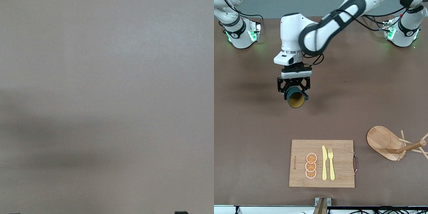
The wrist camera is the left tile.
Camera distance of the surface at (87,16)?
Answer:
About 62.2 cm
For this image, determine the depth of the surface at (39,112).
Answer:
About 66.2 cm
If I drew a straight line from the surface at (161,118) to the surface at (202,40), how long would it be?
Answer:
About 20.8 cm
depth of the surface at (112,202)
Answer:
About 68.7 cm
camera to the surface at (161,118) distance pls
Answer:
About 64.6 cm
Tell me the distance from the viewpoint to the surface at (193,72).
Answer:
About 62.5 cm
Let me know whether the surface at (5,19) is farther from the camera than 100 cm.
Answer:
No
